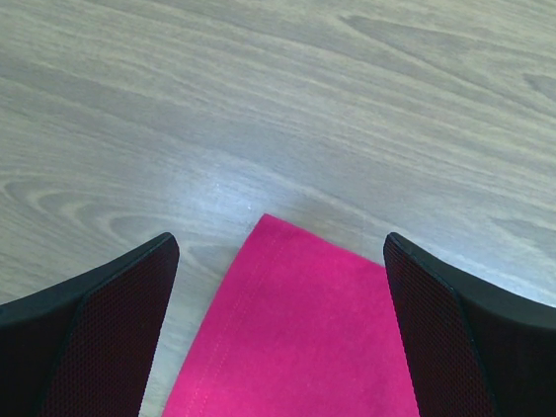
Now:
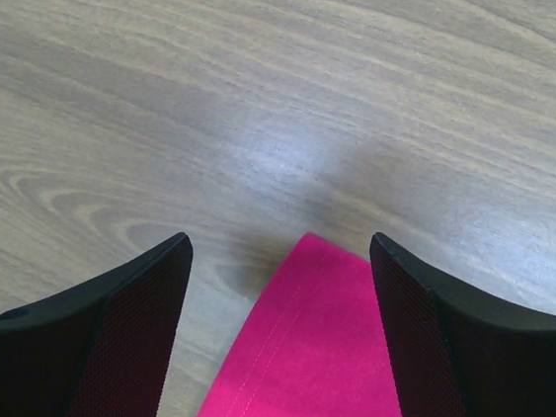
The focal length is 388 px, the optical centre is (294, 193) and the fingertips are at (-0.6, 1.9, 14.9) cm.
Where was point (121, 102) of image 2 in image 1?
[105, 115]
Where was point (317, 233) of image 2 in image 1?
[272, 214]
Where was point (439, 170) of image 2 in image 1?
[365, 161]
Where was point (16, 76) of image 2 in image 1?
[6, 94]
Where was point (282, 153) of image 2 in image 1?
[243, 152]
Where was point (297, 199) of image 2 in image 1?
[255, 188]
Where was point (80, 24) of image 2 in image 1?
[68, 51]
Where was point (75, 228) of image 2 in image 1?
[61, 224]
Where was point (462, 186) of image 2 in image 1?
[382, 173]
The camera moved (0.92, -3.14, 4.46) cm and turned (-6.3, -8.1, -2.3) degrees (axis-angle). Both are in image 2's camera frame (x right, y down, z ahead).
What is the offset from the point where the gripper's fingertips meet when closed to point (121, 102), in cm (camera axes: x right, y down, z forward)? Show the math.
Match in image 1: (105, 115)
Lens distortion: small
Without the rotation = (105, 115) rotated by (6.3, 8.1, 2.3) degrees = (169, 69)
Parallax in x = 169 − 121 = 48 px
Pixels from centre = 169 − 294 = -125 px
Depth = (focal length × move right − pixels from centre × move ahead) ÷ parallax = (388 × 0.92 − (-125) × 4.46) ÷ 48 = (356.96 − (-557.5)) ÷ 48 = 914.46 ÷ 48 = 19.1 cm
Right of the camera = (x − centre x) × depth ÷ focal length = (121 − 294) × 19.1 ÷ 388 = -8.5 cm
Down from the camera = (y − centre y) × depth ÷ focal length = (102 − 193) × 19.1 ÷ 388 = -4.5 cm
Offset = (right, down, depth) − fingertips = (-8.5, -4.5, 19.1) − (-0.6, 1.9, 14.9) = (-7.9, -6.4, 4.2) cm
Between the fingers? no
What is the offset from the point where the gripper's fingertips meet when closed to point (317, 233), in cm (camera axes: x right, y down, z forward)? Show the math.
Match in image 1: (272, 214)
Lens distortion: small
Without the rotation = (272, 214) rotated by (6.3, 8.1, 2.3) degrees = (327, 171)
Parallax in y = 171 − 233 = -62 px
Pixels from centre = 171 − 193 = -22 px
Depth = (focal length × move down − pixels from centre × move ahead) ÷ parallax = (388 × (-3.14) − (-22) × 4.46) ÷ (-62) = (-1218.32 − (-98.12)) ÷ (-62) = -1120.2 ÷ (-62) = 18.1 cm
Right of the camera = (x − centre x) × depth ÷ focal length = (317 − 294) × 18.1 ÷ 388 = 1.1 cm
Down from the camera = (y − centre y) × depth ÷ focal length = (233 − 193) × 18.1 ÷ 388 = 1.9 cm
Offset = (right, down, depth) − fingertips = (1.1, 1.9, 18.1) − (-0.6, 1.9, 14.9) = (1.7, 0.0, 3.2) cm
Between the fingers? no
